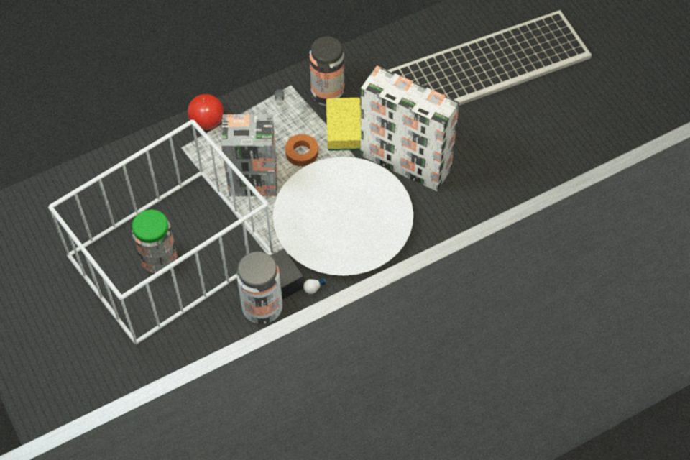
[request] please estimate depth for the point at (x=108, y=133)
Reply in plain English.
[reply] About 3.12 metres from the camera.
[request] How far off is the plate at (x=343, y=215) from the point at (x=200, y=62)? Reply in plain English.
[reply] Roughly 1.12 metres in a straight line.
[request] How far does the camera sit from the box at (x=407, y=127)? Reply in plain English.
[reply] About 2.19 metres from the camera.
